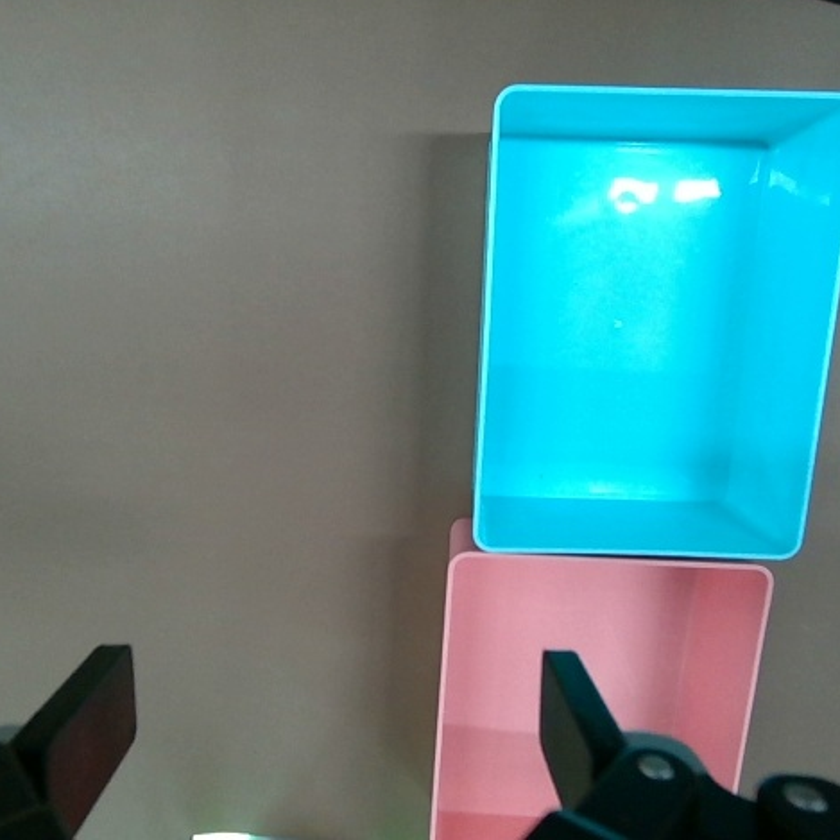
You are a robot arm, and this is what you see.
Operator: Which side should I shove the blue bin @ (665, 248) from, left or right, so it slides out of the frame across the closer side edge?
Robot: left
Operator: If the image were rotated 180 degrees, which side would the pink bin @ (665, 633) be on, right or left?
Robot: left
